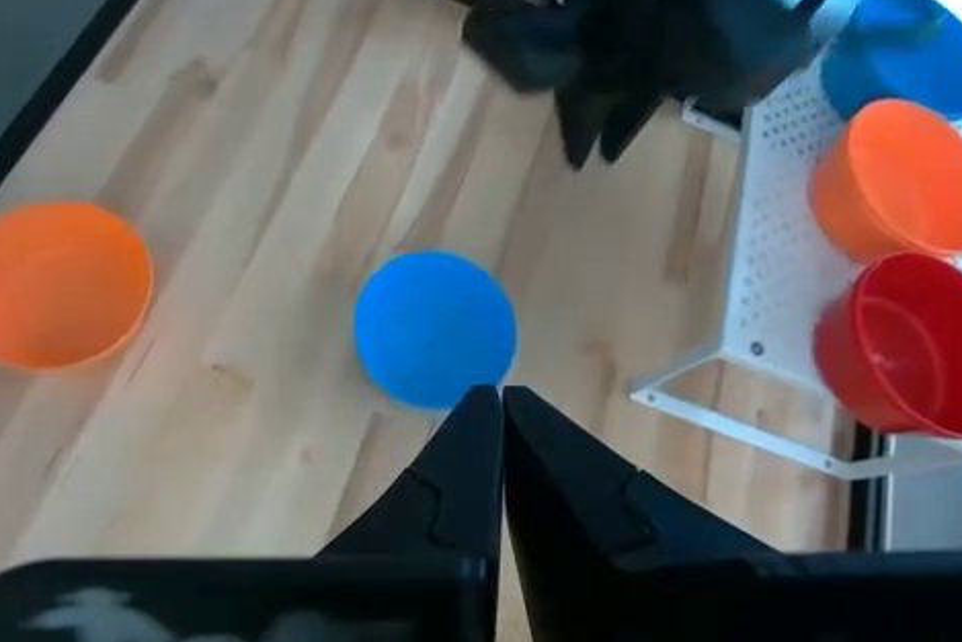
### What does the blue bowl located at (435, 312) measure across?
11.6 centimetres wide.

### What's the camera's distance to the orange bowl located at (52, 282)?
It's 46.8 centimetres away.

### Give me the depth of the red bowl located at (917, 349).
Roughly 45.3 centimetres.

